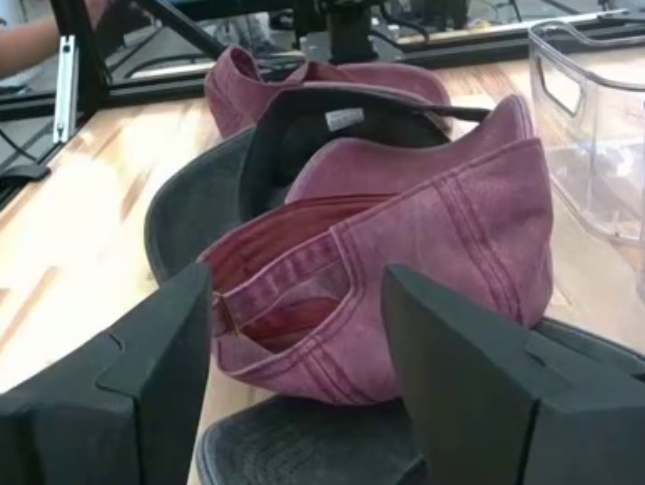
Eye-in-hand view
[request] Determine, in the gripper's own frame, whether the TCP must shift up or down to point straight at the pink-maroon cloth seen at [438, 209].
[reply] down
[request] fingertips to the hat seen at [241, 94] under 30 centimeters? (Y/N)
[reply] N
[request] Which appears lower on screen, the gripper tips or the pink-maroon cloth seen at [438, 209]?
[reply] the gripper tips
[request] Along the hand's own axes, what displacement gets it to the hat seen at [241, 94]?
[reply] left by 1.5 centimeters, down by 4.3 centimeters and forward by 41.8 centimeters
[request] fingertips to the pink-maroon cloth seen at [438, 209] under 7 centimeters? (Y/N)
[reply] N
